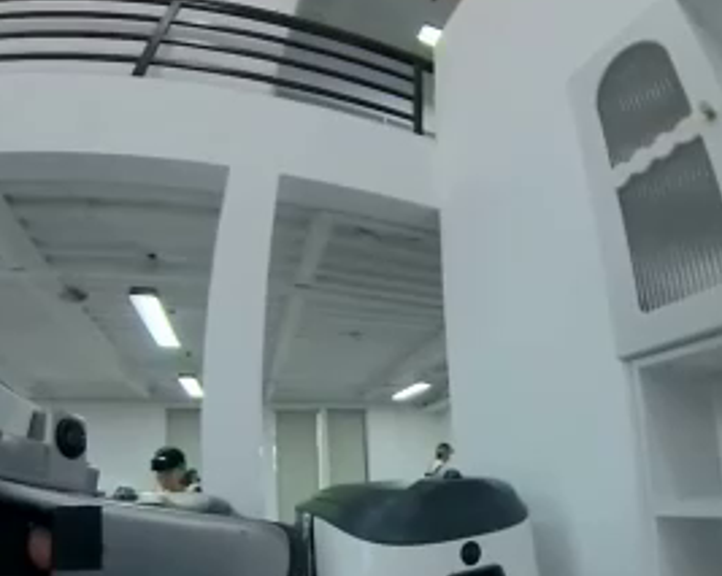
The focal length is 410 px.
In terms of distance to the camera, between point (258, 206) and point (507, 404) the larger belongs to point (258, 206).
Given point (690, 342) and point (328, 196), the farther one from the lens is point (328, 196).
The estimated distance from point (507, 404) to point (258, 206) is 1.3 metres.
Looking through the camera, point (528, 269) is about 1.3 metres away.
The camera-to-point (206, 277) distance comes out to 3.2 metres.
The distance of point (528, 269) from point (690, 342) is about 0.8 metres.
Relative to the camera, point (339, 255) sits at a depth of 2.9 metres.
